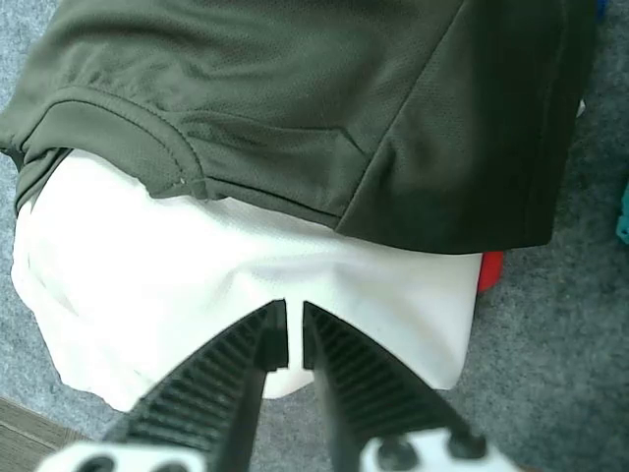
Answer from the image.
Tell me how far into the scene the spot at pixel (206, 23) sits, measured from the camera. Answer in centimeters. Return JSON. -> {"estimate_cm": 16.5}
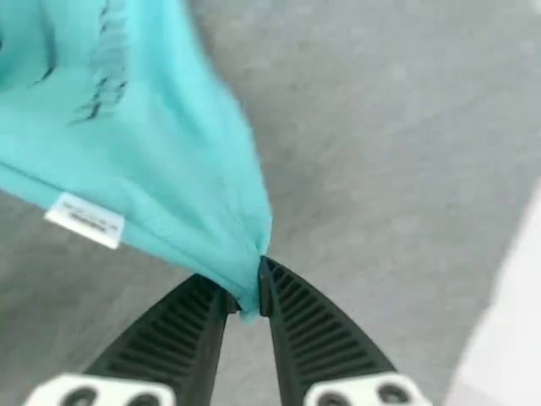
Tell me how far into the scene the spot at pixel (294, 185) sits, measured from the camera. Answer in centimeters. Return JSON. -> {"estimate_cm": 30.8}
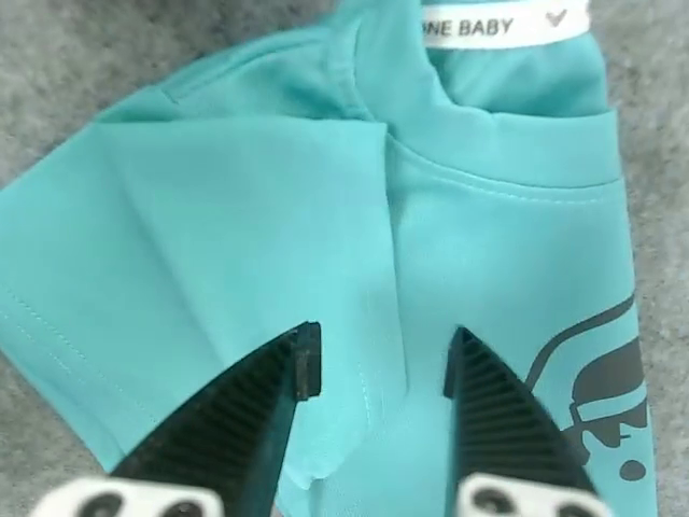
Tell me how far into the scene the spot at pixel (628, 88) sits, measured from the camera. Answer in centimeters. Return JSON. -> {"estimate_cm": 14.8}
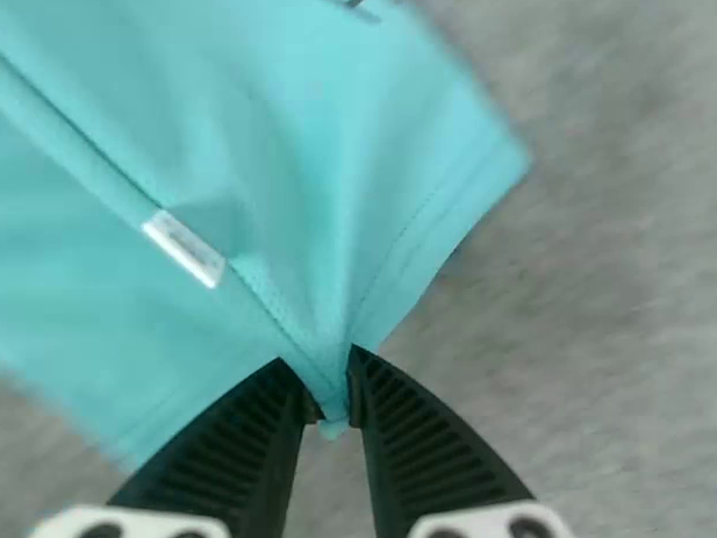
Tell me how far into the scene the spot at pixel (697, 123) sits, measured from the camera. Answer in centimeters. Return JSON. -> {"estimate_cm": 20.1}
